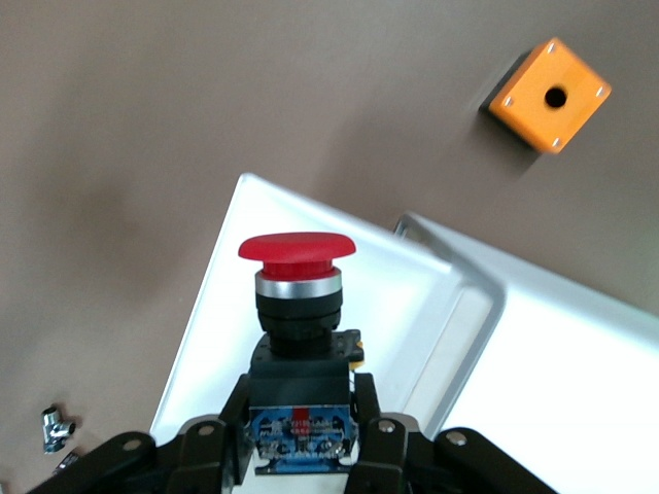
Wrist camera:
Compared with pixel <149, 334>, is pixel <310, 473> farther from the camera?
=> No.
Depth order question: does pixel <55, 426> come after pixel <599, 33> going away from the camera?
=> Yes.
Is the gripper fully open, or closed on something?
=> Closed on something
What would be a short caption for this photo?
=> Robot gripper holding a red mushroom-head button
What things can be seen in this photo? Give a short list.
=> Red push button, orange box, white trays, small metal fittings, black gripper
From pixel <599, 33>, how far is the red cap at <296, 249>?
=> 467 mm.
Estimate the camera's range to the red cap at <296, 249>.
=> 130 mm.
